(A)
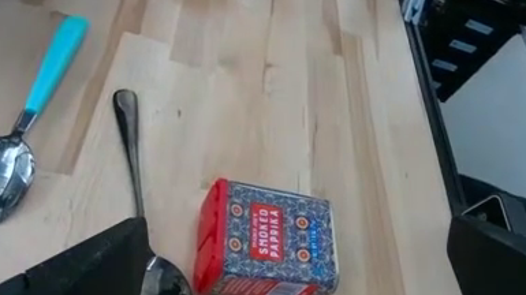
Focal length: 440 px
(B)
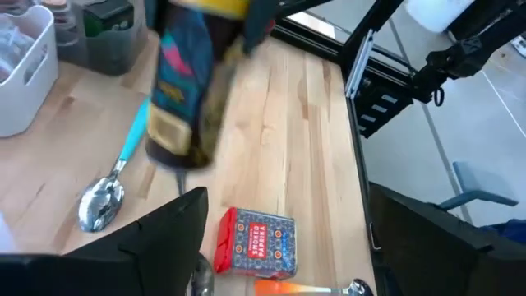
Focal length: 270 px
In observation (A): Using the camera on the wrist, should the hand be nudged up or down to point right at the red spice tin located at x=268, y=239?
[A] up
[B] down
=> B
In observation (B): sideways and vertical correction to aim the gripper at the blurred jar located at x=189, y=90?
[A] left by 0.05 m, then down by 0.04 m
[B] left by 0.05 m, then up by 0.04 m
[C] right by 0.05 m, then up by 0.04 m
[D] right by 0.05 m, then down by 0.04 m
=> B
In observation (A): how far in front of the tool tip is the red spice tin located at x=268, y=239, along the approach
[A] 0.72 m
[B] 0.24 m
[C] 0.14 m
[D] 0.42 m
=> C
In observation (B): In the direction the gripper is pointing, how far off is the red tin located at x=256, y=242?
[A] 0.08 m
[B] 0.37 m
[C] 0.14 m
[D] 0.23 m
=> C
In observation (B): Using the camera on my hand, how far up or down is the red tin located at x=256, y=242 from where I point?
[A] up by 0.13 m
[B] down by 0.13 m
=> B
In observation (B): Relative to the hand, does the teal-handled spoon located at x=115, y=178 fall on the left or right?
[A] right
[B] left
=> B
